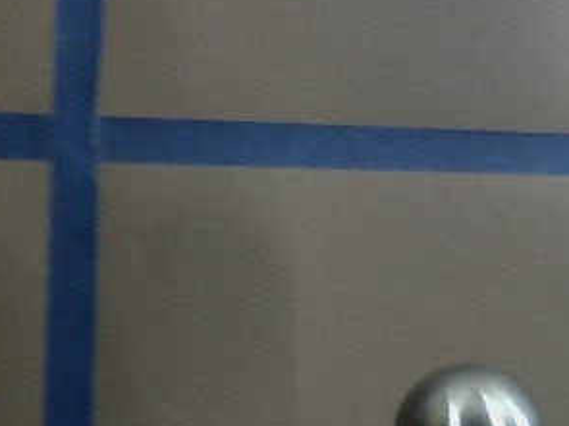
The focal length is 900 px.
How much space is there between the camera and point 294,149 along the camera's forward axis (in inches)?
7.84

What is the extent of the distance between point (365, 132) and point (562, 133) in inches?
1.81

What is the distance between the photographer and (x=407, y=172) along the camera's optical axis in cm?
19.9

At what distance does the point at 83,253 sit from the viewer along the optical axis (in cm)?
19.6

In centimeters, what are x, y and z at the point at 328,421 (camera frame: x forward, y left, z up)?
(19.4, -1.0, -4.5)

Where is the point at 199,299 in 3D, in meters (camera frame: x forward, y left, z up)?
(0.196, 0.018, -0.019)

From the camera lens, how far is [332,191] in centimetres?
19.9

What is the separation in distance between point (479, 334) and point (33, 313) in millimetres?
95

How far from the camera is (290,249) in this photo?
197mm

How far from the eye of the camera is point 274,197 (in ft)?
0.650

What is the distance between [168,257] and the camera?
0.197m

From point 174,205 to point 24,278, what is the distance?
0.111 feet

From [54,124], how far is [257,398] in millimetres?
72

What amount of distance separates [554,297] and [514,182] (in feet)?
0.092

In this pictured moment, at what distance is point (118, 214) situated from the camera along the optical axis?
19.7 centimetres

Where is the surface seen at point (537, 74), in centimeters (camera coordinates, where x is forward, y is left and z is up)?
(20.2, -5.8, 3.2)

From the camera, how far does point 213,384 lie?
7.66 inches

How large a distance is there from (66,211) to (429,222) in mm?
78
